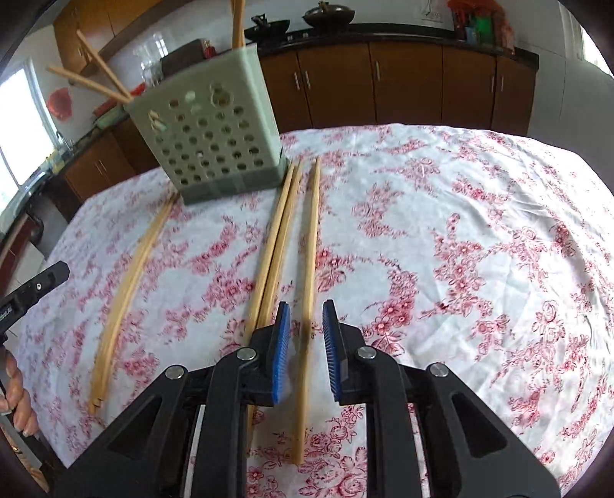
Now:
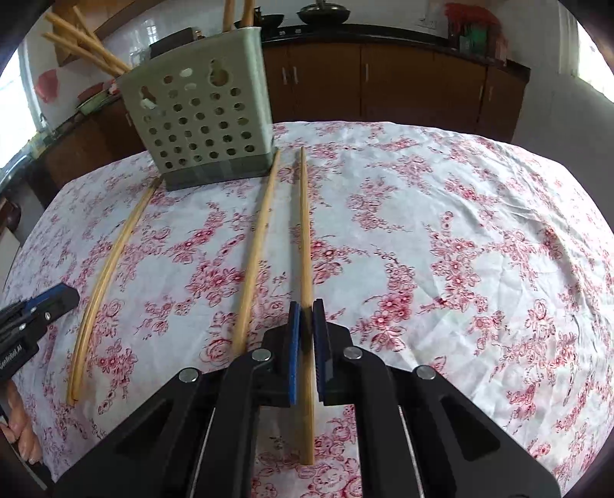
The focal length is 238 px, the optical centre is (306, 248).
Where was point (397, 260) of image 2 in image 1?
[400, 266]
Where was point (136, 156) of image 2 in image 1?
[154, 171]
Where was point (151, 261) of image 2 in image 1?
[171, 273]
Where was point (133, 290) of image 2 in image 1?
[155, 300]
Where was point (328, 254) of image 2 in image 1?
[333, 262]
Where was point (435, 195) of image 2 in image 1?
[442, 198]
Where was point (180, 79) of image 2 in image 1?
[185, 102]
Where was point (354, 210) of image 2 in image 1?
[360, 218]
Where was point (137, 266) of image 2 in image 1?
[158, 278]
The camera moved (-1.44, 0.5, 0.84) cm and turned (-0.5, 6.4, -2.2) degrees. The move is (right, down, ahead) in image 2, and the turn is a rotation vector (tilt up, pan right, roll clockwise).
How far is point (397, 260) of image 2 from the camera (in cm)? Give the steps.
In image 1: (400, 266)
Lens distortion: small
Without the rotation = (400, 266) rotated by (0.5, -6.4, 2.2) degrees = (370, 266)
Shift in x = 370 − 397 = -27 px
Pixels from centre = 370 − 306 = 64 px
Depth = (focal length × move right − pixels from centre × move ahead) ÷ shift = (238 × (-1.44) − 64 × 0.84) ÷ (-27) = (-342.72 − 53.76) ÷ (-27) = -396.48 ÷ (-27) = 14.7 cm
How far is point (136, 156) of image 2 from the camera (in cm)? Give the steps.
In image 1: (154, 171)
Lens distortion: too large to triangulate
Estimated depth ≈ 32.0 cm
